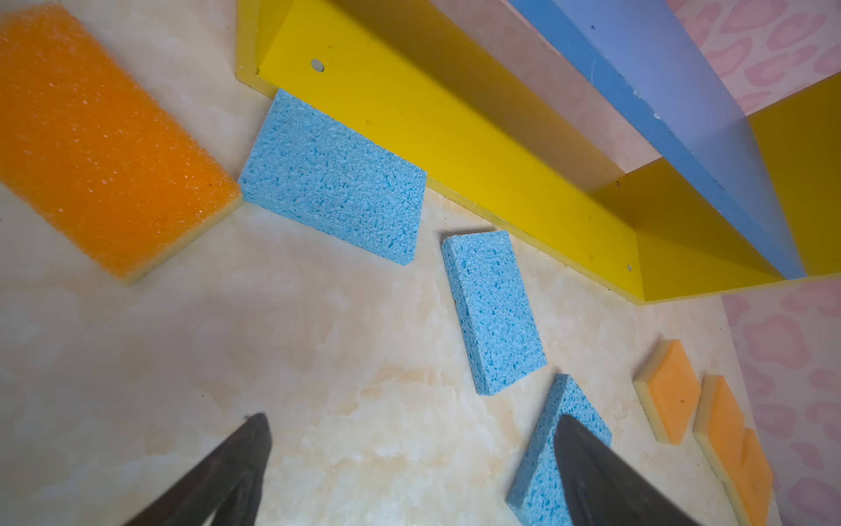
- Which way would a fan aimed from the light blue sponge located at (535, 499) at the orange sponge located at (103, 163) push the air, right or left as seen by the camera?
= left
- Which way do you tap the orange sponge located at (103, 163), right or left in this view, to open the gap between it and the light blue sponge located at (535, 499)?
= left
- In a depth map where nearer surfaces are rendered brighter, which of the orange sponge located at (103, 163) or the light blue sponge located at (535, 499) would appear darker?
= the light blue sponge
